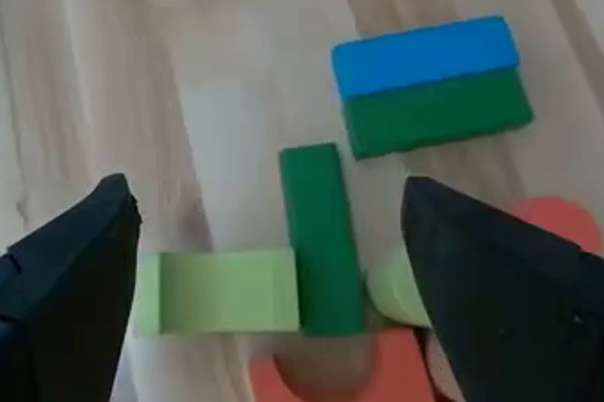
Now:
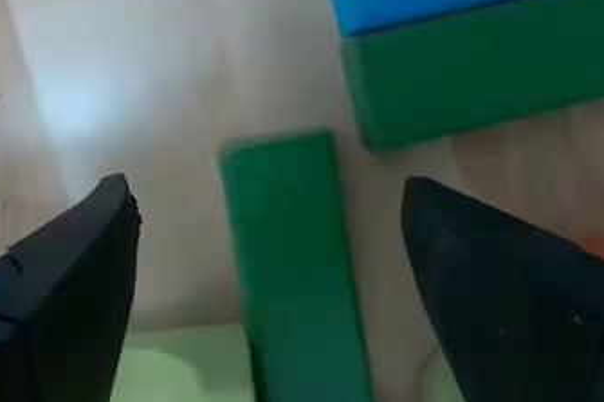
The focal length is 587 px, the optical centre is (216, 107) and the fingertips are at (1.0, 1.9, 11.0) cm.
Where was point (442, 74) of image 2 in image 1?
[391, 116]
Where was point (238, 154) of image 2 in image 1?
[288, 153]
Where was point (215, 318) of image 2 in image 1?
[278, 243]
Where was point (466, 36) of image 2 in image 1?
[402, 100]
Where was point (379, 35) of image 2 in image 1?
[361, 99]
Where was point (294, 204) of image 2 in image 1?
[317, 176]
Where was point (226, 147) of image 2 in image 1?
[282, 151]
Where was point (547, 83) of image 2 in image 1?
[443, 122]
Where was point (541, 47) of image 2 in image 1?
[440, 105]
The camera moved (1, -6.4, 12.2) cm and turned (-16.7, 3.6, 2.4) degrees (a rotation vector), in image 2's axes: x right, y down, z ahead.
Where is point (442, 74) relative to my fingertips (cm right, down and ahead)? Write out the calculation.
Same point in image 1: (391, 116)
Lens distortion: small
With the camera's turn undone = (391, 116) rotated by (16.7, -3.6, -2.4) degrees = (354, -65)
Shift in y = -65 − 74 = -139 px
Pixels from centre = -65 − 107 = -172 px
Depth = (focal length × move down − pixels from centre × move ahead) ÷ shift = (587 × (-6.4) − (-172) × 12.2) ÷ (-139) = (-3756.8 − (-2098.4)) ÷ (-139) = -1658.4 ÷ (-139) = 11.9 cm
Right of the camera = (x − centre x) × depth ÷ focal length = (442 − 216) × 11.9 ÷ 587 = 4.6 cm
Down from the camera = (y − centre y) × depth ÷ focal length = (74 − 107) × 11.9 ÷ 587 = -0.7 cm
From the fingertips = (right, down, depth) − fingertips = (4.6, -0.7, 11.9) − (1.0, 1.9, 11.0) = (3.6, -2.6, 0.9) cm
Between the fingers? no
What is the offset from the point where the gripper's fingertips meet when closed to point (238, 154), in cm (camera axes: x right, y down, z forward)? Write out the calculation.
Same point in image 1: (288, 153)
Lens distortion: small
With the camera's turn undone = (288, 153) rotated by (16.7, -3.6, -2.4) degrees = (250, -22)
Shift in y = -22 − 154 = -176 px
Pixels from centre = -22 − 107 = -129 px
Depth = (focal length × move down − pixels from centre × move ahead) ÷ shift = (587 × (-6.4) − (-129) × 12.2) ÷ (-176) = (-3756.8 − (-1573.8)) ÷ (-176) = -2183 ÷ (-176) = 12.4 cm
Right of the camera = (x − centre x) × depth ÷ focal length = (238 − 216) × 12.4 ÷ 587 = 0.5 cm
Down from the camera = (y − centre y) × depth ÷ focal length = (154 − 107) × 12.4 ÷ 587 = 1.0 cm
From the fingertips = (right, down, depth) − fingertips = (0.5, 1.0, 12.4) − (1.0, 1.9, 11.0) = (-0.5, -0.9, 1.4) cm
Between the fingers? no
